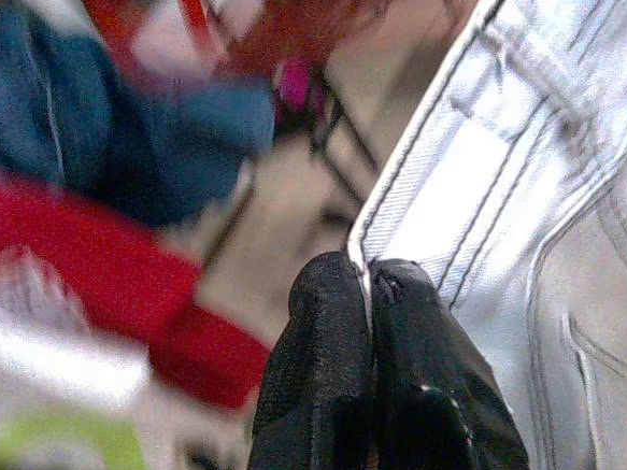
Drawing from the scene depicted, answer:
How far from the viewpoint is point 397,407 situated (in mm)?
60

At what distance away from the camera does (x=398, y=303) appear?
73mm

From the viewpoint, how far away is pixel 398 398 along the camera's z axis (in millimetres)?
60

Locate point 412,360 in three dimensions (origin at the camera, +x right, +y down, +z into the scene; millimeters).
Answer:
(14, 18, 62)

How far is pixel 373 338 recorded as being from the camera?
0.242 feet

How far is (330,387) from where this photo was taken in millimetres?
60

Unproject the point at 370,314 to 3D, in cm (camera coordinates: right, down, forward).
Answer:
(1.1, 1.5, 8.1)

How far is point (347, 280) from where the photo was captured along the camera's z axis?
82mm

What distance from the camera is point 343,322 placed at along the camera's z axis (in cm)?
7.1

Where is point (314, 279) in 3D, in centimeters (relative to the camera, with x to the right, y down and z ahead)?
(0.0, 0.8, 8.1)

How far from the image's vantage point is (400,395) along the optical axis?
0.06 m

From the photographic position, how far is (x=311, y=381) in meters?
0.06
